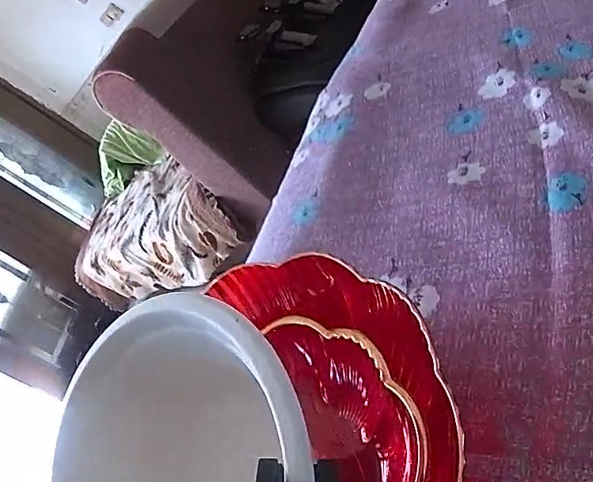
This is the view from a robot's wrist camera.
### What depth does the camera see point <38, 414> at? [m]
2.703

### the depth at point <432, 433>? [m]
0.130

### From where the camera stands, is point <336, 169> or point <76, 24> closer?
point <336, 169>

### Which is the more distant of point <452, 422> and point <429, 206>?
point <429, 206>

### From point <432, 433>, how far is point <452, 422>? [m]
0.012

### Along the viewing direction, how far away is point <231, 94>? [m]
1.359

